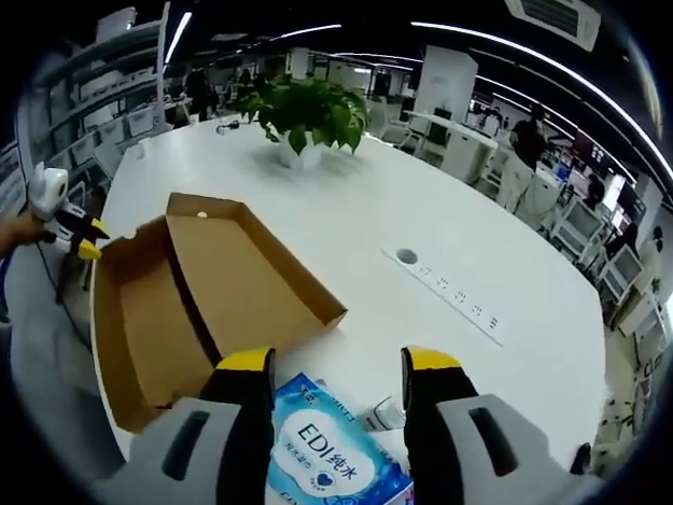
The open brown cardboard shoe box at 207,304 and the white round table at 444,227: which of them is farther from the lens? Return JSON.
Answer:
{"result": "white round table"}
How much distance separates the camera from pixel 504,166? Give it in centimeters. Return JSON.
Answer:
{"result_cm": 195.4}
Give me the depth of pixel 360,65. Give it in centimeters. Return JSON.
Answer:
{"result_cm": 432.0}
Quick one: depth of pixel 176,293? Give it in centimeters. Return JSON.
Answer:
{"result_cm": 29.4}
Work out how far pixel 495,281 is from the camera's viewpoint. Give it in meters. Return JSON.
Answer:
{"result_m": 0.398}
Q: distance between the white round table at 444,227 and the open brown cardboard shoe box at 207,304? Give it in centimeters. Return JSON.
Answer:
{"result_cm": 51.8}
